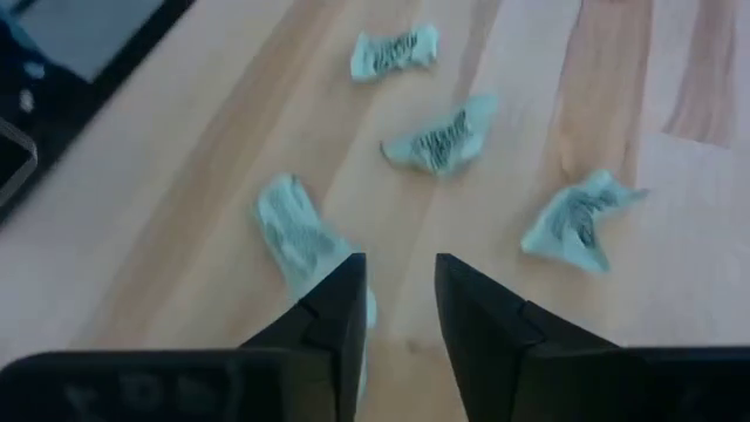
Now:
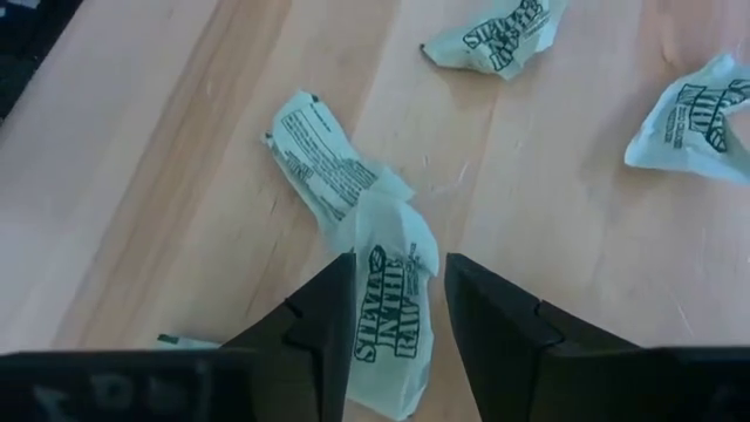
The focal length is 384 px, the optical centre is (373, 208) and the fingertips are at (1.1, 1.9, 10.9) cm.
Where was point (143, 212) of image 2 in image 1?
[149, 260]
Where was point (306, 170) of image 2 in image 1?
[280, 236]
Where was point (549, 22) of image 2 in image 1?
[474, 137]
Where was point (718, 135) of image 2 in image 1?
[587, 232]
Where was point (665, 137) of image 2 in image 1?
[552, 231]
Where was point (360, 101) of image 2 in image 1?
[330, 184]
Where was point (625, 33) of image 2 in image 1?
[534, 148]
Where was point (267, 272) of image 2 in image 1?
[242, 316]
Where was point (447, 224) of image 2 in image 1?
[385, 286]
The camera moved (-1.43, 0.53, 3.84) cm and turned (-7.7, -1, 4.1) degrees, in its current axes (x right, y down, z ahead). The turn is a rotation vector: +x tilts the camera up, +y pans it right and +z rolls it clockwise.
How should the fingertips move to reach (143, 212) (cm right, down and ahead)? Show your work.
Match in image 1: (149, 260)
Lens distortion: small
Corrected for the turn = (149, 260) rotated by (7.7, 1, -4.1) degrees = (163, 223)
Shift in x = 163 - 143 = 20 px
Pixels from centre = 163 - 373 = -210 px
Depth = (focal length * move right - pixels from centre * move ahead) / shift = (384 * (-1.43) - (-210) * 3.84) / 20 = (-549.12 - (-806.4)) / 20 = 257.28 / 20 = 12.9 cm
Right of the camera = (x - centre x) * depth / focal length = (143 - 373) * 12.9 / 384 = -7.7 cm
Down from the camera = (y - centre y) * depth / focal length = (212 - 208) * 12.9 / 384 = 0.1 cm
Offset = (right, down, depth) - fingertips = (-7.7, 0.1, 12.9) - (1.1, 1.9, 10.9) = (-8.8, -1.8, 2.0) cm
Is that point where the fingertips would close? no
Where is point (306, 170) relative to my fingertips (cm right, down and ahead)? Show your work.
Match in image 1: (280, 236)
Lens distortion: small
Corrected for the turn = (280, 236) rotated by (7.7, 1, -4.1) degrees = (288, 191)
Shift in y = 191 - 170 = 21 px
Pixels from centre = 191 - 208 = -17 px
Depth = (focal length * move down - pixels from centre * move ahead) / shift = (384 * 0.53 - (-17) * 3.84) / 21 = (203.52 - (-65.28)) / 21 = 268.8 / 21 = 12.8 cm
Right of the camera = (x - centre x) * depth / focal length = (306 - 373) * 12.8 / 384 = -2.2 cm
Down from the camera = (y - centre y) * depth / focal length = (170 - 208) * 12.8 / 384 = -1.3 cm
Offset = (right, down, depth) - fingertips = (-2.2, -1.3, 12.8) - (1.1, 1.9, 10.9) = (-3.3, -3.2, 1.9) cm
Is that point where the fingertips would close? no
